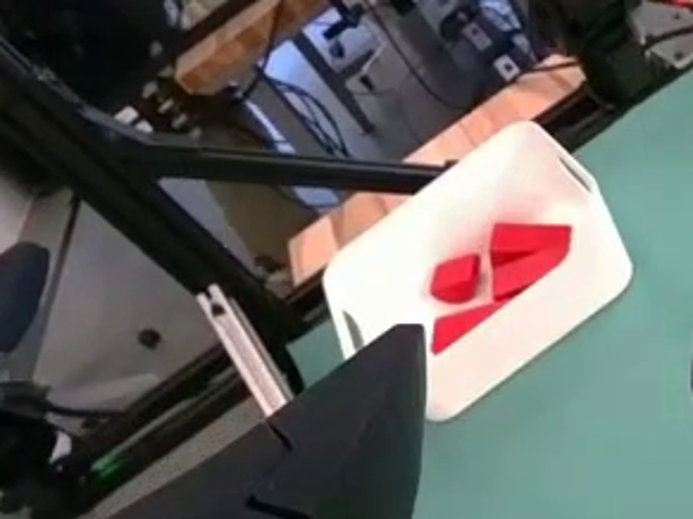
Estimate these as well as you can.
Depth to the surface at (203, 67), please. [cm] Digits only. 162.9
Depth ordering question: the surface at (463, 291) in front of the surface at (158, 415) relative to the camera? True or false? True.
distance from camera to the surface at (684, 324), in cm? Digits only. 45.1
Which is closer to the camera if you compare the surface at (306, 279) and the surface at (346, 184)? surface at (346, 184)
